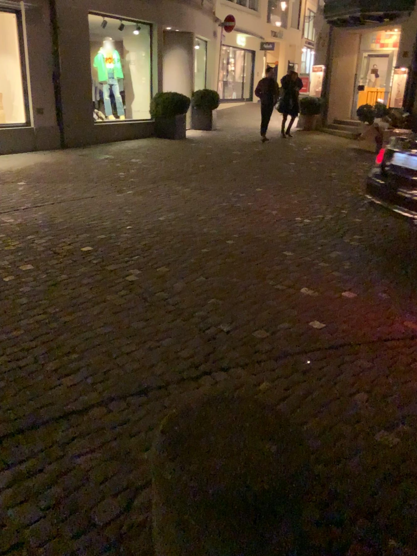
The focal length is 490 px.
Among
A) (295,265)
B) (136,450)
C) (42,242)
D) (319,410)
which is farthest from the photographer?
(42,242)

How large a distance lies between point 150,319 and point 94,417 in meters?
1.03

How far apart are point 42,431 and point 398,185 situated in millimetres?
3700

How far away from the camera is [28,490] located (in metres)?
1.85

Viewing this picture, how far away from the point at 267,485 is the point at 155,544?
1.48 feet

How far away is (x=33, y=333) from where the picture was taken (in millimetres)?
2985

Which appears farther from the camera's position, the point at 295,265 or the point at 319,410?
the point at 295,265

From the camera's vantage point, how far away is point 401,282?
3.97m

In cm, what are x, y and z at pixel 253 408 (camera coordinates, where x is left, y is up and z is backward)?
(-15, -45, -170)

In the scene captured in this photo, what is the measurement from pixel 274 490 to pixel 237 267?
2814mm

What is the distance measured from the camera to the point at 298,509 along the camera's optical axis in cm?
152

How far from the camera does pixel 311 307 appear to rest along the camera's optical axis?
137 inches

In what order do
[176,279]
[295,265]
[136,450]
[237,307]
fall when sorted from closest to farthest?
[136,450] → [237,307] → [176,279] → [295,265]

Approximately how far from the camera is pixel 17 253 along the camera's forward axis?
4.24 meters

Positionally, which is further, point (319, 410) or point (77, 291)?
point (77, 291)

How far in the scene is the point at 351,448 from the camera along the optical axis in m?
2.09

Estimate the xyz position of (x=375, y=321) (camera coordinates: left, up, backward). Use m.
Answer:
(-1.12, -0.29, -3.30)

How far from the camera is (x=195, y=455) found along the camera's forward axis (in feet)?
4.80

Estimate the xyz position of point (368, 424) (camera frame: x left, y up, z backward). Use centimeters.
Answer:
(-73, -67, -226)

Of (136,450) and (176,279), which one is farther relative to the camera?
(176,279)

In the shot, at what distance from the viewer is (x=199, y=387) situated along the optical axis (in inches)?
100

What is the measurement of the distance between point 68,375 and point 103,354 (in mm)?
264

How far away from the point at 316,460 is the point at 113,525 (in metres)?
0.83
